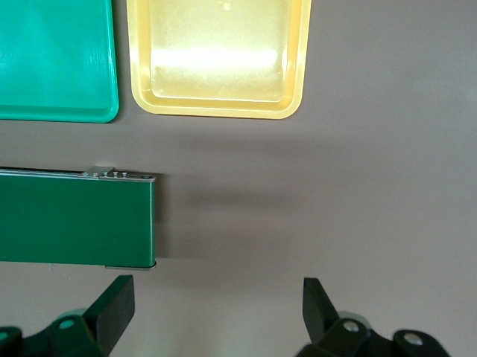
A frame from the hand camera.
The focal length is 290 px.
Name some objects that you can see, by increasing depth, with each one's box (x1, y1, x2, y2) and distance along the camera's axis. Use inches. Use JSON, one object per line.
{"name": "green plastic tray", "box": [0, 0, 119, 123], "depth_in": 17.8}
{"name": "yellow plastic tray", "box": [127, 0, 312, 119], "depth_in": 18.0}

